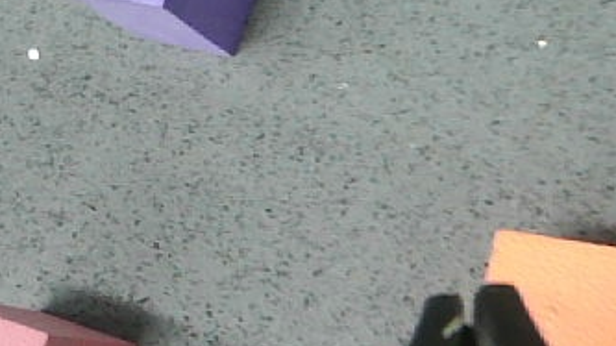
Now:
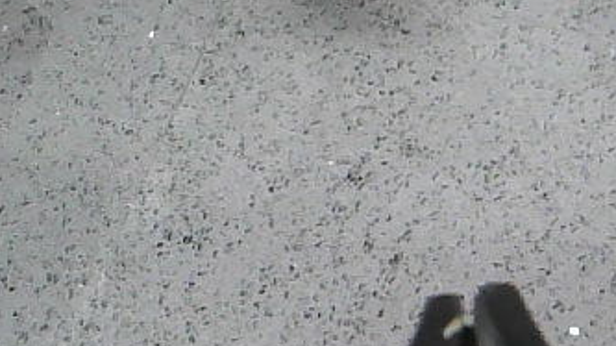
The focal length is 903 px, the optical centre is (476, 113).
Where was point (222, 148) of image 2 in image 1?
out of view
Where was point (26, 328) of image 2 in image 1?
out of view
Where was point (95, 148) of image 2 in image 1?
out of view
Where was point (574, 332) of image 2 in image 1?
out of view
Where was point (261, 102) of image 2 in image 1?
out of view
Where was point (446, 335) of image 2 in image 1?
on the gripper
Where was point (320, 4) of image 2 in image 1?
out of view
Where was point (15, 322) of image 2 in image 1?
out of view
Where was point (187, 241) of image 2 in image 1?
out of view
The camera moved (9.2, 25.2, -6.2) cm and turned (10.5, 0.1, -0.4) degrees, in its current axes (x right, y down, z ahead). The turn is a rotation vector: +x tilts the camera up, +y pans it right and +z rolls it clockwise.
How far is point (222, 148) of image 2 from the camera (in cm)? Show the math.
Same point in image 1: out of view, so can't triangulate
Estimated depth ≈ 34.1 cm
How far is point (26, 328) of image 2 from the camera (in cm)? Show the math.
Same point in image 1: out of view, so can't triangulate
Estimated depth ≈ 32.7 cm
